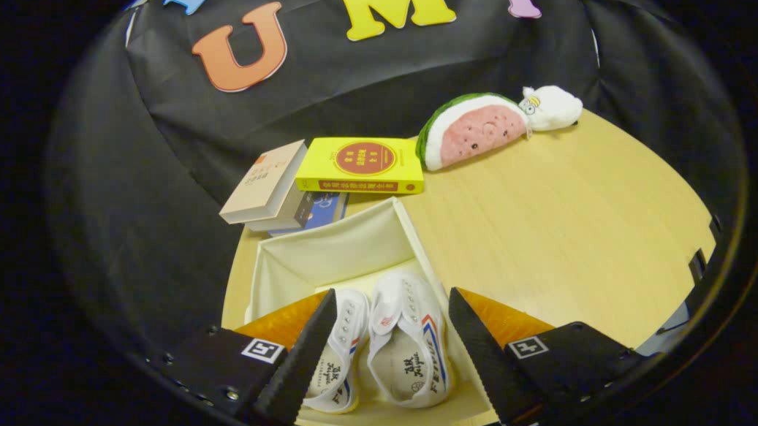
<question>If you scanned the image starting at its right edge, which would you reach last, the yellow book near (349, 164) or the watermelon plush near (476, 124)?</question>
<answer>the yellow book</answer>
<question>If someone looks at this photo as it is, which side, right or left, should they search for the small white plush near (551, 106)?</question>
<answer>right</answer>
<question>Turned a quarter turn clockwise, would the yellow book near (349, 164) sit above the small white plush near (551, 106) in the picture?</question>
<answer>yes</answer>
